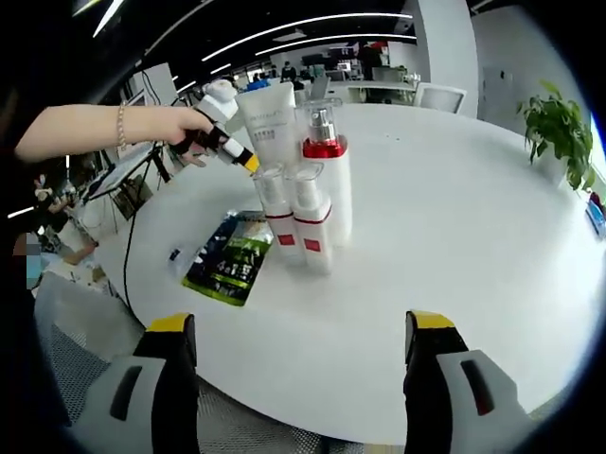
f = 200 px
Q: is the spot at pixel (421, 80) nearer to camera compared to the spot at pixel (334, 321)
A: No
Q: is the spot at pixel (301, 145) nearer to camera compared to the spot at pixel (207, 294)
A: Yes
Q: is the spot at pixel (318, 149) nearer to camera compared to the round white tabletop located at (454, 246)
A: Yes
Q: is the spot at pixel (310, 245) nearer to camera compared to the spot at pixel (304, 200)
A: No
